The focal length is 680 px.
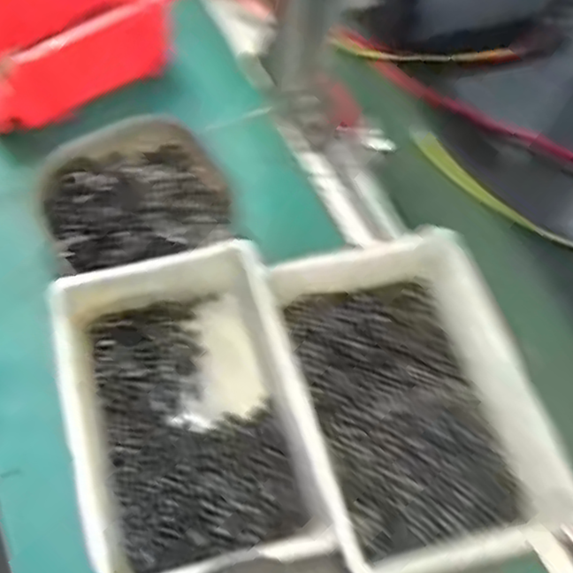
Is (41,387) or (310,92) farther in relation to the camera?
(310,92)

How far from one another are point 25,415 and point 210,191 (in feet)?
0.715

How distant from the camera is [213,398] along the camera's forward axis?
465 millimetres

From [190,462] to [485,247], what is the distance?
29.0 cm

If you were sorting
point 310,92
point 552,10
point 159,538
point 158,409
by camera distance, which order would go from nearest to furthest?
point 159,538 < point 158,409 < point 310,92 < point 552,10

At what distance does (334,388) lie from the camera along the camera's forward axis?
17.95 inches

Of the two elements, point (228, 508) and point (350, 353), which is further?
point (350, 353)

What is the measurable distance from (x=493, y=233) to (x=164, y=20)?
12.56 inches

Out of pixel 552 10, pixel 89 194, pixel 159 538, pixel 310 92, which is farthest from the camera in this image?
pixel 552 10

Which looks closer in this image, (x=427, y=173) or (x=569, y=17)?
(x=427, y=173)

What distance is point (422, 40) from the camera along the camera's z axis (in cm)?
61.5

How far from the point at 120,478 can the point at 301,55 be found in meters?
0.353

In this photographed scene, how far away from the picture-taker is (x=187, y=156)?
0.552 meters

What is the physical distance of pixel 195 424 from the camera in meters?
0.449

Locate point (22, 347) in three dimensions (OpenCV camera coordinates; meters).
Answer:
(-0.185, 0.043, 0.465)

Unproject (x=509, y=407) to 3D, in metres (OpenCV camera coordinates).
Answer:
(0.143, 0.078, 0.449)

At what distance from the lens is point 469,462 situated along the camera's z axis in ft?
1.454

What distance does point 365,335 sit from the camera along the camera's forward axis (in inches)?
19.07

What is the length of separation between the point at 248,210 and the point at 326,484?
0.292 m

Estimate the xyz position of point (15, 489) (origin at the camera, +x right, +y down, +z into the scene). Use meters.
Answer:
(-0.174, 0.131, 0.425)

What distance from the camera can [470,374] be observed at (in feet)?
1.546

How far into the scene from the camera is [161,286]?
0.468 m

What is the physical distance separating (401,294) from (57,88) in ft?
1.073
